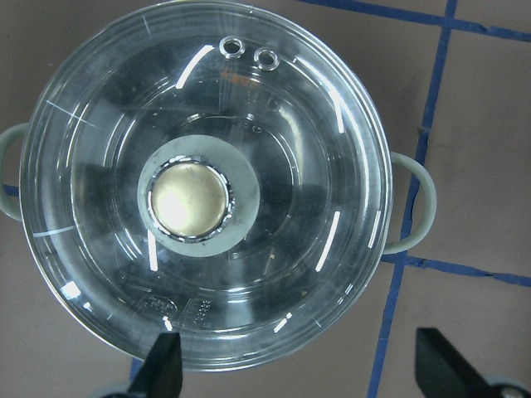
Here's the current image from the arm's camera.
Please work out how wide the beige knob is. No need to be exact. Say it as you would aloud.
Thirty-eight millimetres.

